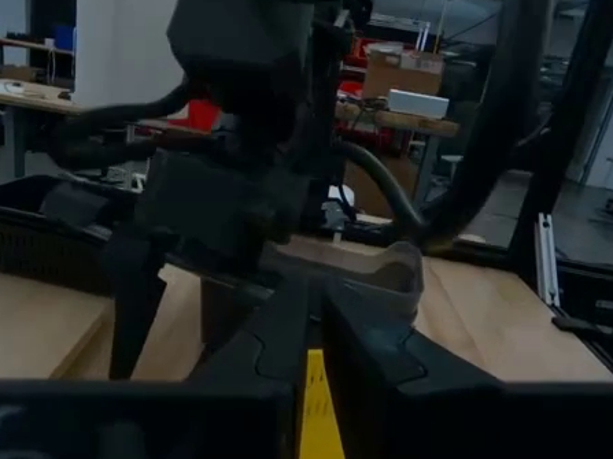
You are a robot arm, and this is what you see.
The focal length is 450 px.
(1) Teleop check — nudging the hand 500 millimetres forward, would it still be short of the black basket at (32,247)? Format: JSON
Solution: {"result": false}
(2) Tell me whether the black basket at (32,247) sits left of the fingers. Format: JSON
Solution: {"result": true}
